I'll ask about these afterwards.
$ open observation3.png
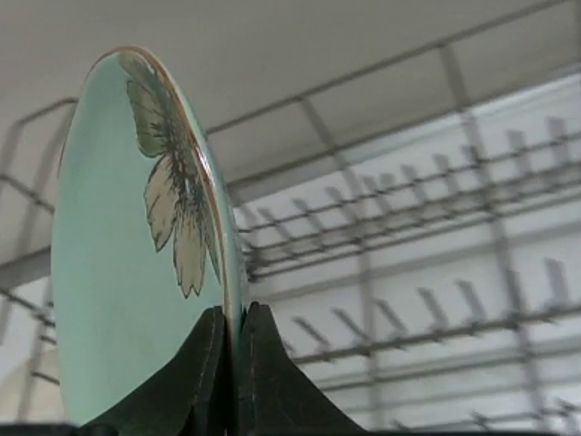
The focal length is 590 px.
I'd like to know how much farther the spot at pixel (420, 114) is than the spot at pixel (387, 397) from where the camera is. 159mm
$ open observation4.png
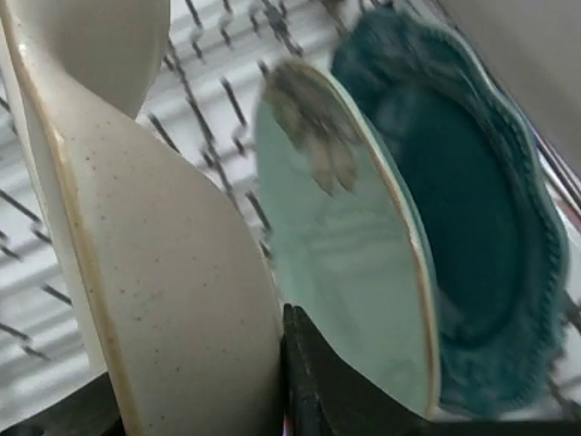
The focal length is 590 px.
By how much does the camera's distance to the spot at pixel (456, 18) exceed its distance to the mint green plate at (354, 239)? 232mm
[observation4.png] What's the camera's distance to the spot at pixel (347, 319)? 317mm
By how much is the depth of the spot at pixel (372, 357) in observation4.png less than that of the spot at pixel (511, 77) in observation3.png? 291mm
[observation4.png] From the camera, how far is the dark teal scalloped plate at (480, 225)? 255mm
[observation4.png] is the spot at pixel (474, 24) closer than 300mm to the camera no
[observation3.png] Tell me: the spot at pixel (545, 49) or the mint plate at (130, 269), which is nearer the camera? the mint plate at (130, 269)
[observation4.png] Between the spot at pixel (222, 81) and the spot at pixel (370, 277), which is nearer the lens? the spot at pixel (370, 277)
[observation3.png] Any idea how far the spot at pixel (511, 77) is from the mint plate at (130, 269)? 475mm
